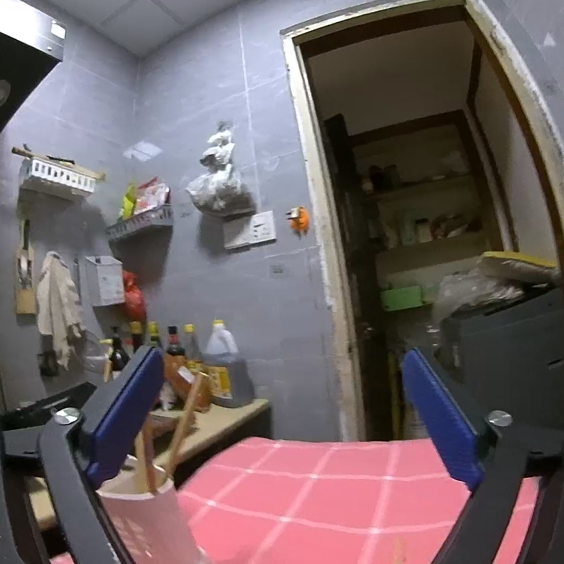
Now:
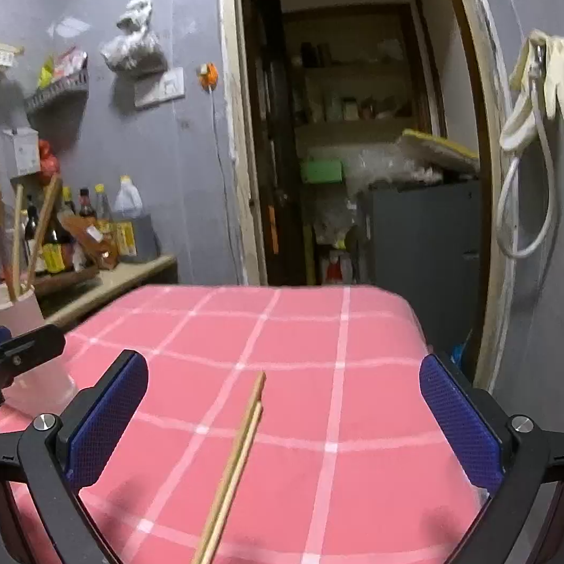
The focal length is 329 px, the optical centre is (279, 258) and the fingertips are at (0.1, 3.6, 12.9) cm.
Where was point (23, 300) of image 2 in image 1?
[165, 492]
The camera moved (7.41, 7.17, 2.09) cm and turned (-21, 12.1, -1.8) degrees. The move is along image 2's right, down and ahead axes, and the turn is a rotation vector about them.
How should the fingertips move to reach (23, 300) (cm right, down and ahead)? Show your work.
Match in image 1: (165, 492)
Lens distortion: too large to triangulate
Depth ≈ 22.2 cm
Right of the camera ≈ -22.6 cm
Down from the camera ≈ 3.7 cm
Offset = (right, down, depth) − fingertips = (-22.6, 3.7, 22.2) − (0.1, 3.6, 12.9) = (-22.7, 0.1, 9.3) cm
Between the fingers? no
